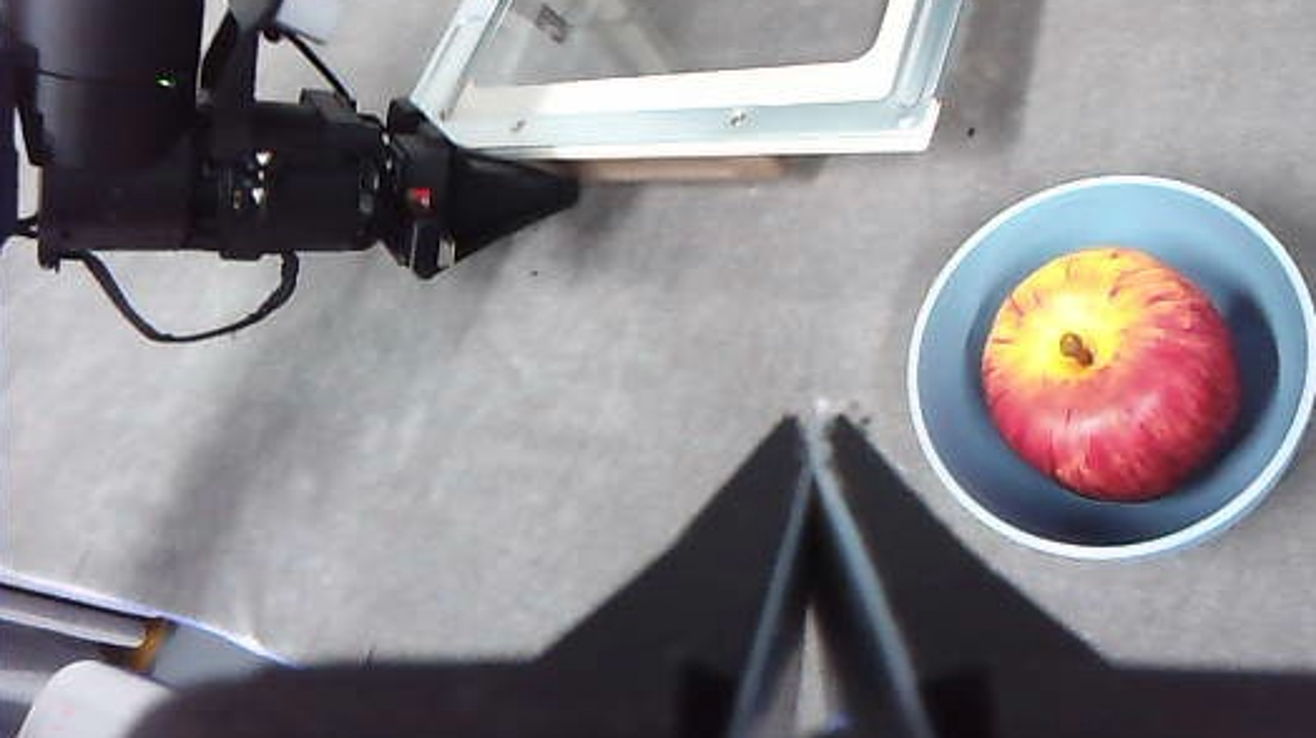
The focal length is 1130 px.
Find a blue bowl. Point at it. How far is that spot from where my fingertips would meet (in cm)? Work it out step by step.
Where the fingertips would meet: at (818, 442), depth ≈ 13.4 cm
Blue bowl: at (1116, 214), depth ≈ 37.0 cm
Forward = object depth − fingertip depth = 37.0 − 13.4 = 23.6 cm
Right of the fingertips ≈ 9.7 cm
Down from the fingertips ≈ -2.9 cm
Straight-line distance = √(forward² + right² + down²) = √(23.6² + 9.7² + (-2.9)²) = 25.7 cm
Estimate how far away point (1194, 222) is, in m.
0.36
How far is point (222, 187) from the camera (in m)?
0.42
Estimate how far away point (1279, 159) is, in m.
0.40
